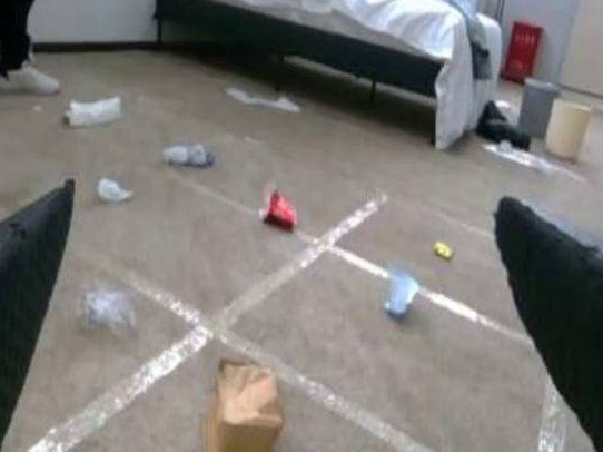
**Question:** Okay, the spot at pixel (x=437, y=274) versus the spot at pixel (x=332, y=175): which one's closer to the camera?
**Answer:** spot at pixel (x=437, y=274)

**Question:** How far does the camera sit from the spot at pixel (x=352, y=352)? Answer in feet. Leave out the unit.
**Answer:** 3.7

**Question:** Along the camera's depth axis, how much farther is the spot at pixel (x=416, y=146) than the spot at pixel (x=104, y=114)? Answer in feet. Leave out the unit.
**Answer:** 2.6

